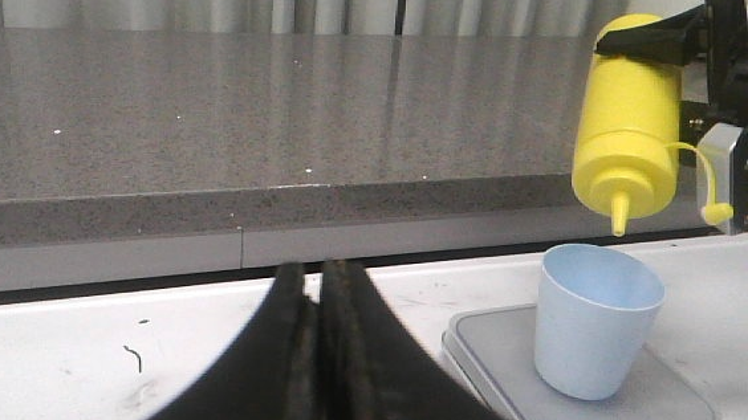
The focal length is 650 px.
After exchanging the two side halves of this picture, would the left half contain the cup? Yes.
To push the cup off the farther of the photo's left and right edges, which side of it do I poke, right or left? Right.
